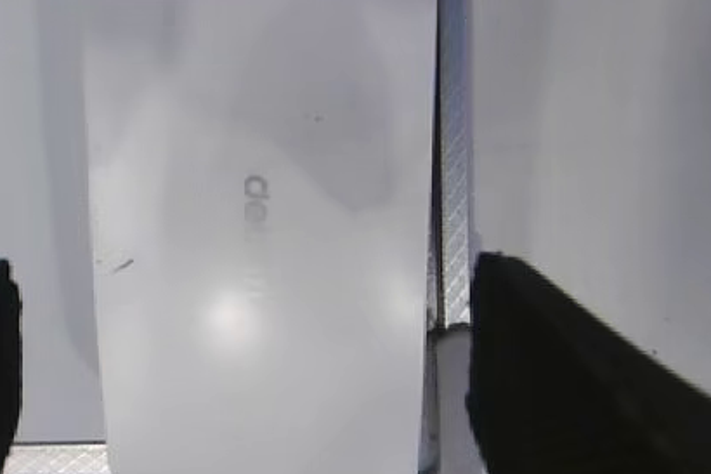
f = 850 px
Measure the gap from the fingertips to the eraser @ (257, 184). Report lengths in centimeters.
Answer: approximately 4.5 cm
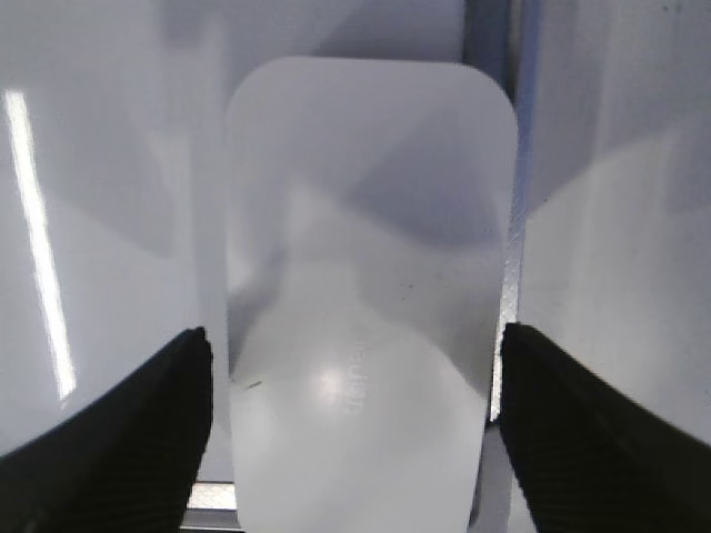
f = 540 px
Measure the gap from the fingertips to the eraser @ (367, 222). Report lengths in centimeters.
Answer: approximately 3.1 cm
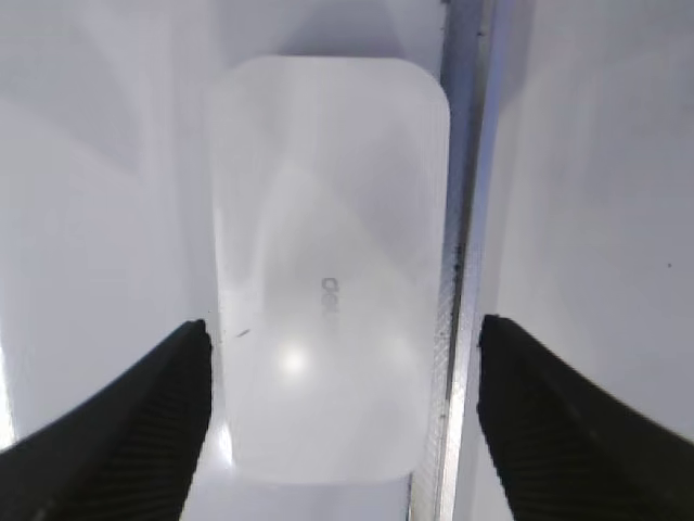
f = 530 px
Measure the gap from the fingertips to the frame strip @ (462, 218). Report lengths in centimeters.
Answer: approximately 8.5 cm
